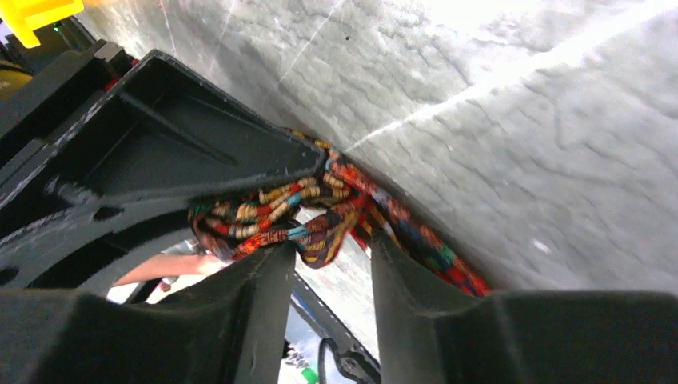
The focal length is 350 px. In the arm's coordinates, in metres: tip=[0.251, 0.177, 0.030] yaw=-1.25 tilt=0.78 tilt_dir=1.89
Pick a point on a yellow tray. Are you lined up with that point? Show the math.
Yellow tray: at (36, 16)
Going straight down, the gripper lands at: (331, 233)
Offset right in the image: about -0.346 m
Offset up in the image: about -0.003 m
Image right, in the arm's axes = (cos(yaw), sin(yaw)) = (cos(-1.25), sin(-1.25)) = (0.315, -0.949)
Image up, in the arm's axes = (-sin(yaw), cos(yaw)) = (0.949, 0.315)
Move = offset right * image right + offset up * image up = -0.346 * (0.315, -0.949) + (-0.003) * (0.949, 0.315) = (-0.112, 0.327) m
New position = tip + move = (0.251, 0.177) + (-0.112, 0.327) = (0.139, 0.504) m
Length of the move = sqrt((-0.112)^2 + 0.327^2) = 0.346 m
Lined up (within 0.02 m)? 0.346 >= 0.02, so no
